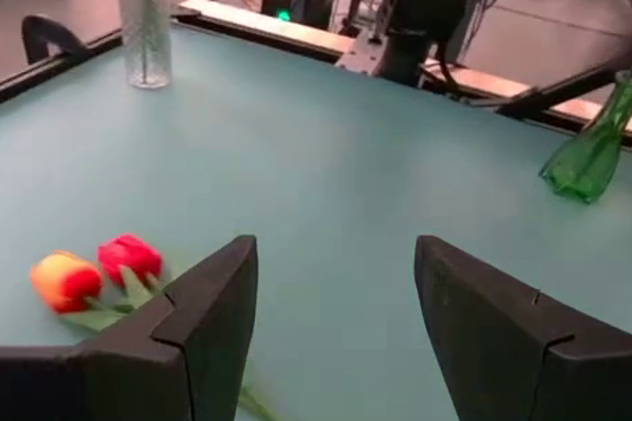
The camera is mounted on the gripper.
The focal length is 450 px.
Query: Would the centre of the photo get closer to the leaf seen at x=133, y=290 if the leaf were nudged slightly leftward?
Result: No
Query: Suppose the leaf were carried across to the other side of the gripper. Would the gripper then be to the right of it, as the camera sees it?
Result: No
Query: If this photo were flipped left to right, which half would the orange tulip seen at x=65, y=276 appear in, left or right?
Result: Right
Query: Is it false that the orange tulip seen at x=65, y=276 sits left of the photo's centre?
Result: No
